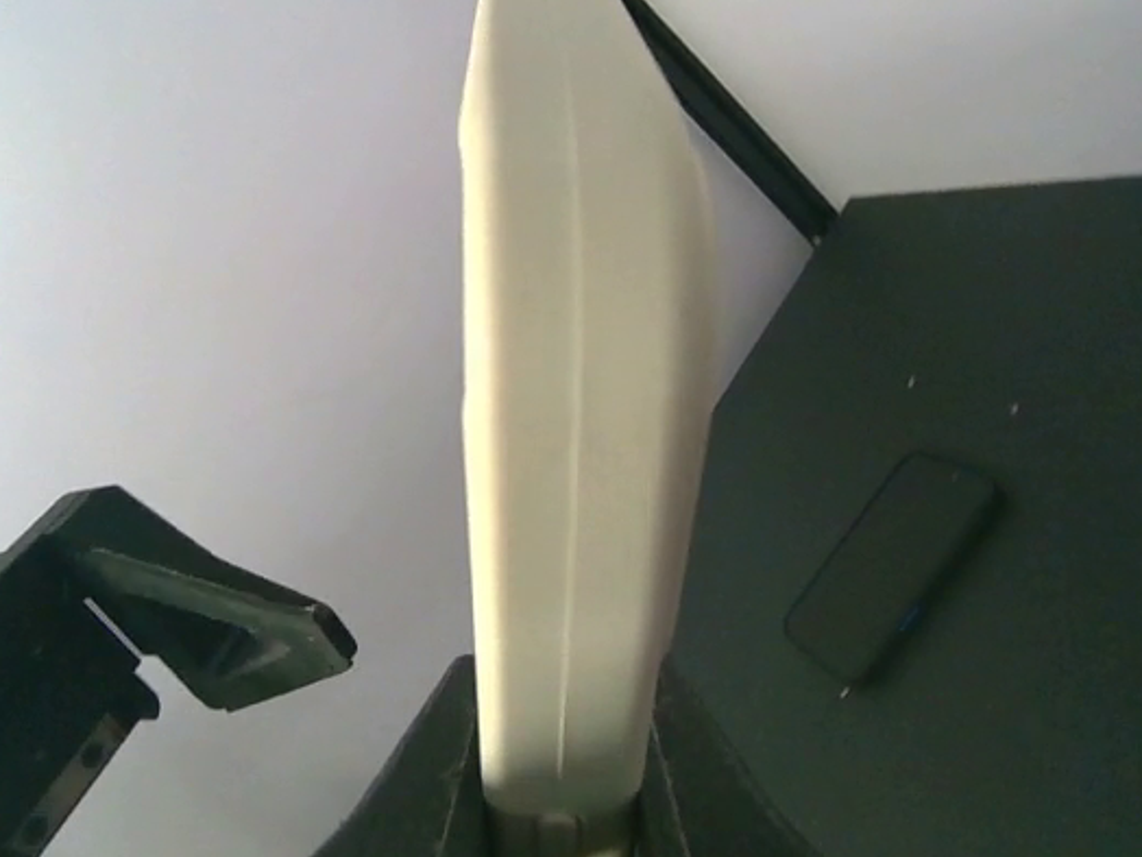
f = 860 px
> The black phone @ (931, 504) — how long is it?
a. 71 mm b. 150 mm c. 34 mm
b
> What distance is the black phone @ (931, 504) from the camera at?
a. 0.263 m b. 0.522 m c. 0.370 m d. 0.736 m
b
